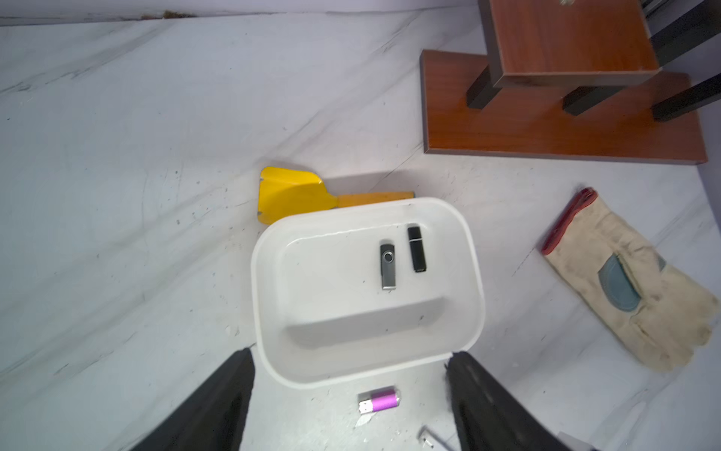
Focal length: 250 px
### Find the real distance, not the image one, between point (449, 32) and point (297, 327).
A. 1021 mm
B. 483 mm
B.

### How far back from the lens is point (320, 48)?
A. 194 mm
B. 386 mm
C. 768 mm
B.

### Could you work out the distance between point (217, 314) and point (65, 425)?
A. 388 mm
B. 185 mm
B.

### Which one is deeper in the image, point (297, 327) or point (263, 62)?
A. point (263, 62)
B. point (297, 327)
A.

### how about point (65, 425), is it farther than 140 mm from the camera
A. No
B. Yes
B.

